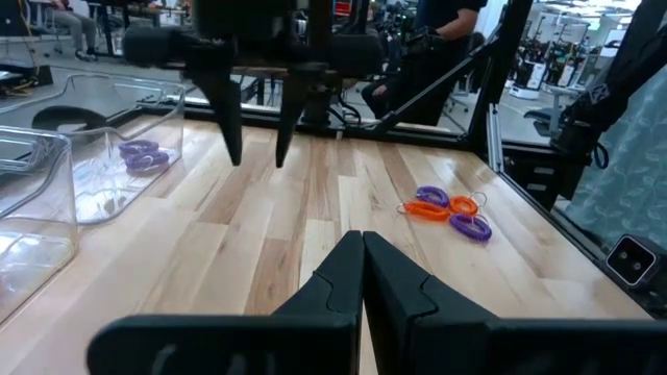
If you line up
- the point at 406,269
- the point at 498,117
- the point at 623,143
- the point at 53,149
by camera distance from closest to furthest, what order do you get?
1. the point at 406,269
2. the point at 53,149
3. the point at 498,117
4. the point at 623,143

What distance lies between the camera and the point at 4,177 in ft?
1.017

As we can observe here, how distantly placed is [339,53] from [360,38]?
0.060 feet

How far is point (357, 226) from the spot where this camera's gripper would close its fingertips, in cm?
31.2

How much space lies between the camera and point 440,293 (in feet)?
0.220

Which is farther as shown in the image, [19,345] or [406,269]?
[19,345]

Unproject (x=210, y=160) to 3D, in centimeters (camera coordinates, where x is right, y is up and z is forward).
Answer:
(-20.2, 4.8, 53.9)

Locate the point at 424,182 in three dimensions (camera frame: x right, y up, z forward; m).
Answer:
(0.149, 0.014, 0.569)

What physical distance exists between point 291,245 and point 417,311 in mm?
318

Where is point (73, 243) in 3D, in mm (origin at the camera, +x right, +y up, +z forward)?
(-254, -51, 323)

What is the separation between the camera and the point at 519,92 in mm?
3601

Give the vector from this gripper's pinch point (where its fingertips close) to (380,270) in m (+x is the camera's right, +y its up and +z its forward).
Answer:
(0.000, 0.000, -0.030)

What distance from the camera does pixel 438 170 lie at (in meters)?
0.628

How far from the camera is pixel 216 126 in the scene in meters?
0.693

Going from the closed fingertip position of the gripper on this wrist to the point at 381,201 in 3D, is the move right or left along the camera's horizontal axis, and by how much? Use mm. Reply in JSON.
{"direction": "right", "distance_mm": 56}

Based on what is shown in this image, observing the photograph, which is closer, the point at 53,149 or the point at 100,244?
the point at 53,149

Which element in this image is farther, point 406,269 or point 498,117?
point 498,117

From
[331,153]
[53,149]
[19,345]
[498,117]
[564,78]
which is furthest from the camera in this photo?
[564,78]

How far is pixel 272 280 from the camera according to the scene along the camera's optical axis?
1.033 feet

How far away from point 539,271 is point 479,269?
7.3 centimetres

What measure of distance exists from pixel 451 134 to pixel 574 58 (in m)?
3.687

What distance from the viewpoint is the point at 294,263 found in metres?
0.342

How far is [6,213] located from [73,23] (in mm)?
4742

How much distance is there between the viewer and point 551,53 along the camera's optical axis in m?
3.528

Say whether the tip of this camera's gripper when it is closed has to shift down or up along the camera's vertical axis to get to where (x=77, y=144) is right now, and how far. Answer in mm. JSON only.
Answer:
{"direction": "up", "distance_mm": 62}

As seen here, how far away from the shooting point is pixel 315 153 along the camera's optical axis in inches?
24.62

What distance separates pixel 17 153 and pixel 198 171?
218mm
